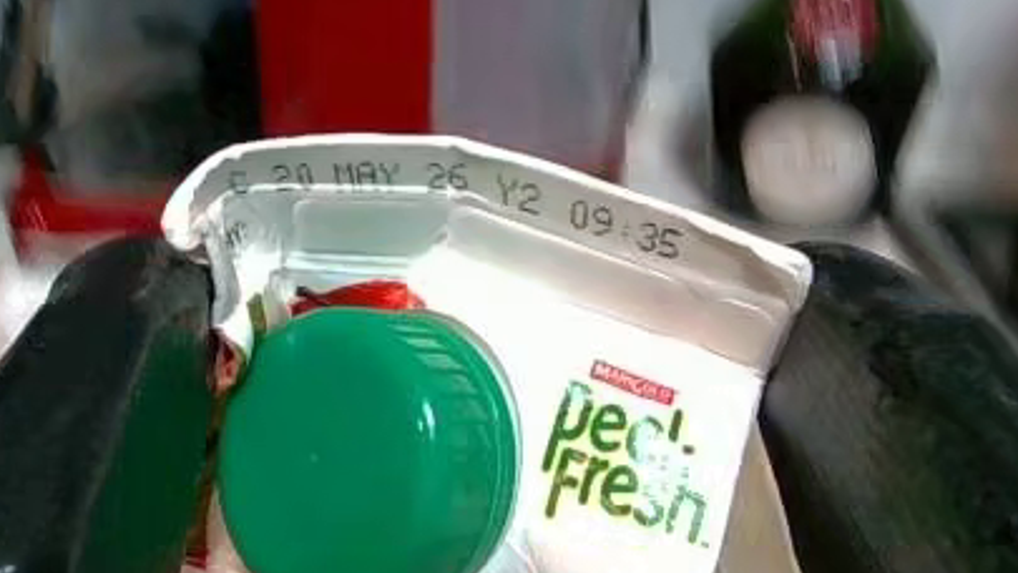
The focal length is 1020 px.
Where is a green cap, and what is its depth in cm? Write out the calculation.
Position in the image: (363, 461)
Edge pixels: (217, 464), (519, 464)
Span in the image = 519 − 217 = 302 px
True span ≈ 2.6 cm
Depth = focal length × true span ÷ span in the image = 1020 × 2.6 ÷ 302 = 8.8 cm
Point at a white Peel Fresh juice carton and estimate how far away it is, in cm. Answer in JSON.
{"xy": [622, 461], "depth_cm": 9.0}
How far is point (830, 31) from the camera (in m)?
0.434
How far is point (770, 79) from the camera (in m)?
0.447
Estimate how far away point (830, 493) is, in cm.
7.6
